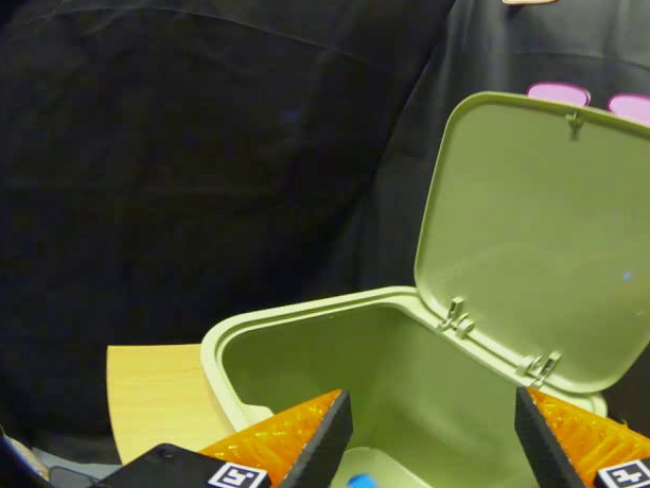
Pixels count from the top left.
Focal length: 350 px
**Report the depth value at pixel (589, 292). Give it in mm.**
152 mm

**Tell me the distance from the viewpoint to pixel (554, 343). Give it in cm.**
17.6 cm

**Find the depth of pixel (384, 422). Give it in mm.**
362 mm

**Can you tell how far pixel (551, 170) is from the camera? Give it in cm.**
16.3 cm

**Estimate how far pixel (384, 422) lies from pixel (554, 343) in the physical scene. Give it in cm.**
27.0 cm

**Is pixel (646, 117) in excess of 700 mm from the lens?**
no

